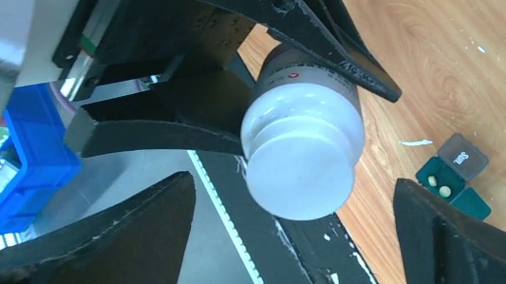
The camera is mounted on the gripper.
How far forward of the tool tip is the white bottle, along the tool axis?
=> 0.6 centimeters
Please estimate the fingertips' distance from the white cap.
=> 0.8 centimeters
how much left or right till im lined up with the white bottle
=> right by 0.4 centimeters
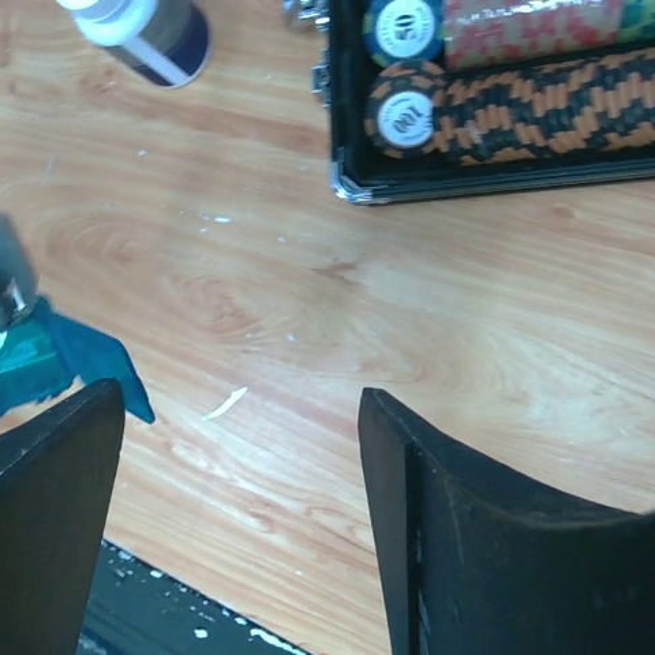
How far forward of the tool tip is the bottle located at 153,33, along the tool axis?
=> 22.0 centimeters
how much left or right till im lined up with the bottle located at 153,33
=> left by 5.0 centimeters
